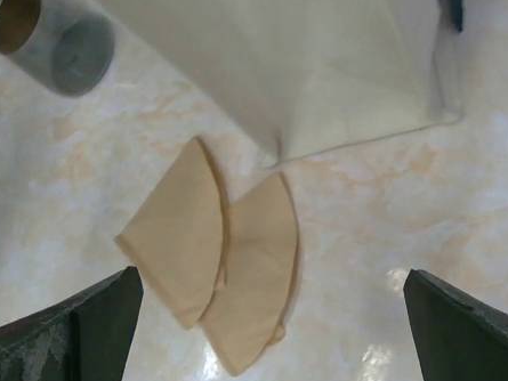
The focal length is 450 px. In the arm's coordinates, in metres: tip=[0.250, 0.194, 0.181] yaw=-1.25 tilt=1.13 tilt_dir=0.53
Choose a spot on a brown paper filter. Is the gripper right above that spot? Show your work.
Brown paper filter: at (240, 323)
Where the gripper would land: (375, 298)
Error right in the image ≈ -0.101 m
Error up in the image ≈ -0.017 m
Image right, in the arm's axes = (cos(yaw), sin(yaw)) = (cos(-1.25), sin(-1.25)) = (0.315, -0.949)
Image up, in the arm's axes = (-sin(yaw), cos(yaw)) = (0.949, 0.315)
Move = error right × image right + error up × image up = -0.101 × (0.315, -0.949) + (-0.017) × (0.949, 0.315) = (-0.048, 0.090) m
New position = tip + move = (0.250, 0.194) + (-0.048, 0.090) = (0.202, 0.284) m
Length of the move = √((-0.048)² + 0.090²) = 0.102 m
Lined up (within 0.02 m)? 0.102 ≥ 0.02, so no
